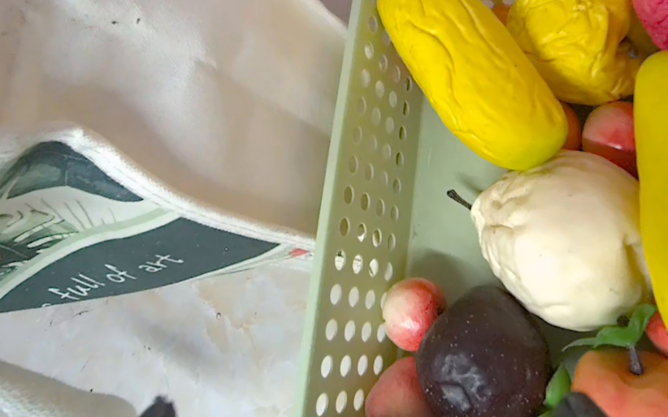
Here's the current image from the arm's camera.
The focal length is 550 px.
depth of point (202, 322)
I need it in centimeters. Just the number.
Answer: 40
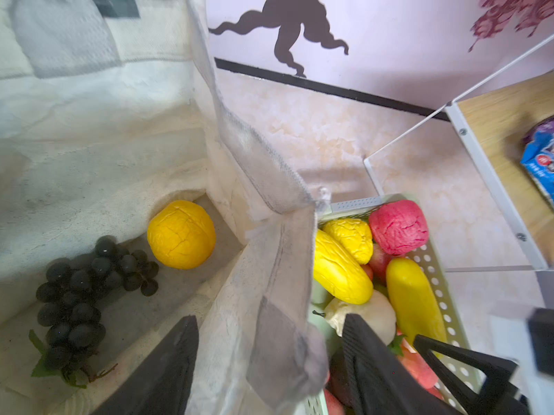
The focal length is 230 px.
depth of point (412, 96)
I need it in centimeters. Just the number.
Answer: 53
